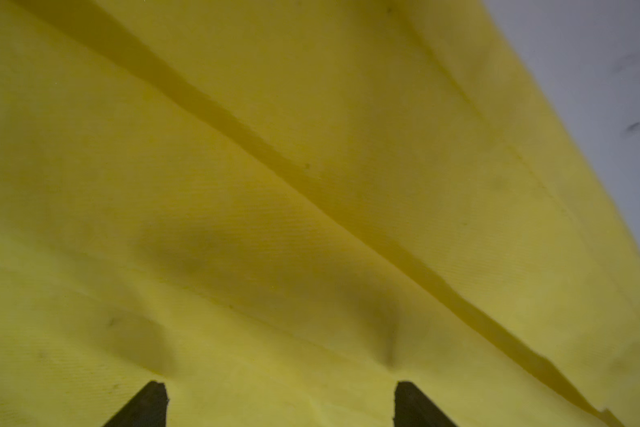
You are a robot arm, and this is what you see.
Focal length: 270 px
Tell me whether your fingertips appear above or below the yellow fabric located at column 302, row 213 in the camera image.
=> Below
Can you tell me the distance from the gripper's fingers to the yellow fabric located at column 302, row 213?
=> About 2.4 in
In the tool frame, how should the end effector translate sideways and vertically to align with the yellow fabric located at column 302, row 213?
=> 0.3 in right; 2.1 in up
